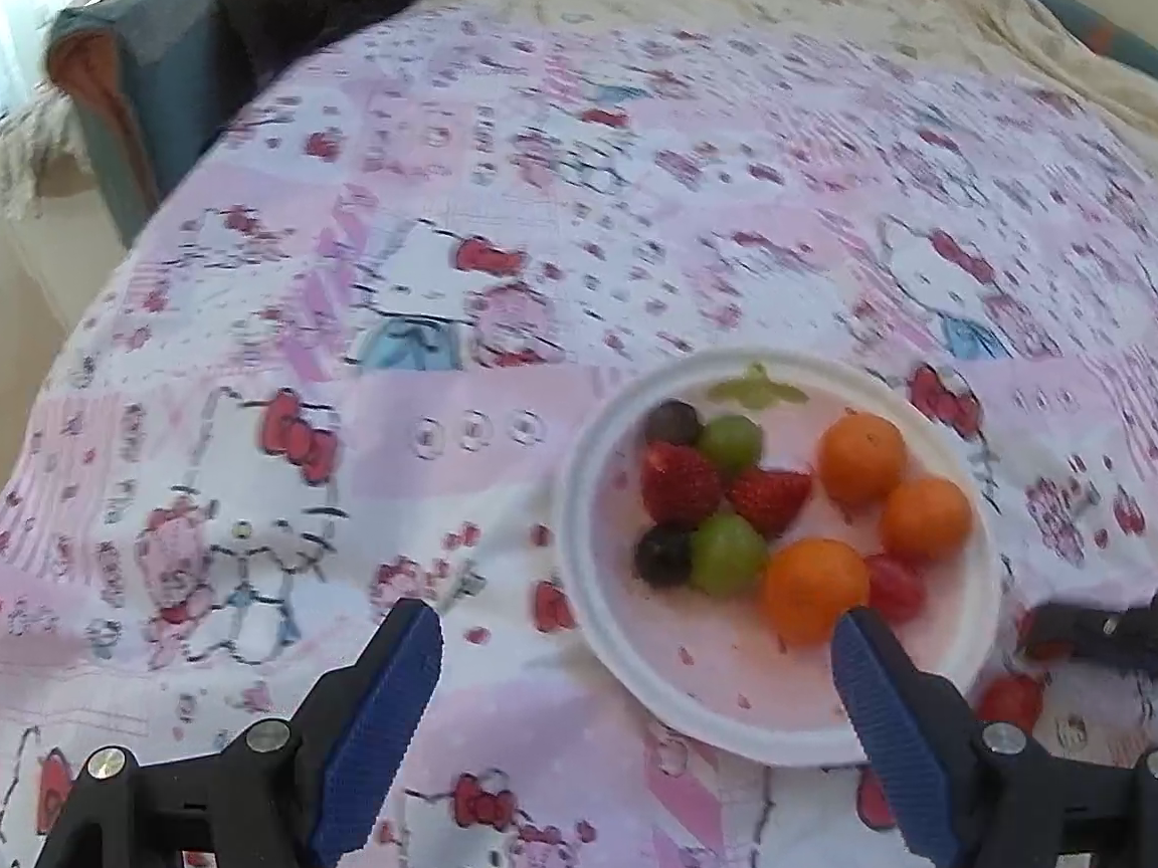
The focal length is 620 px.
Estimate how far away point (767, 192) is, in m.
0.42
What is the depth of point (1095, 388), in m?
0.32
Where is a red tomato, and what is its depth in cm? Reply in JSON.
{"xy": [895, 582], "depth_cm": 23.9}
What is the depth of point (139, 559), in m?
0.20
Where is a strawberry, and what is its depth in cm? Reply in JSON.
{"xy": [683, 490], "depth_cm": 24.5}
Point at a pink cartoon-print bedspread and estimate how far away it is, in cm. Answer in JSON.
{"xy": [320, 405], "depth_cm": 25.2}
